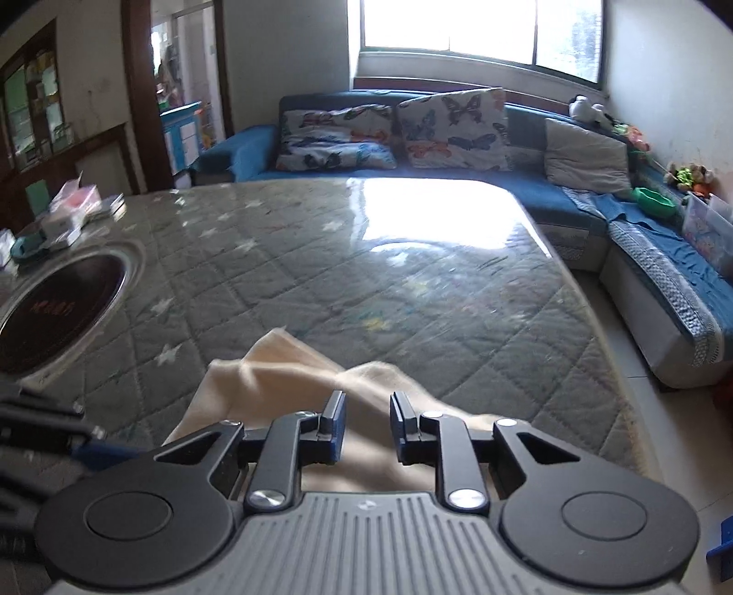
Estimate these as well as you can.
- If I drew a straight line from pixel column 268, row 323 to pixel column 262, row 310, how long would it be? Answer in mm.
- 18 mm
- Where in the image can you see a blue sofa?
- column 527, row 194
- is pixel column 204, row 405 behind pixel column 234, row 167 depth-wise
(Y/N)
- N
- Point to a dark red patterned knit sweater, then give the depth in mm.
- There isn't a dark red patterned knit sweater in this view.
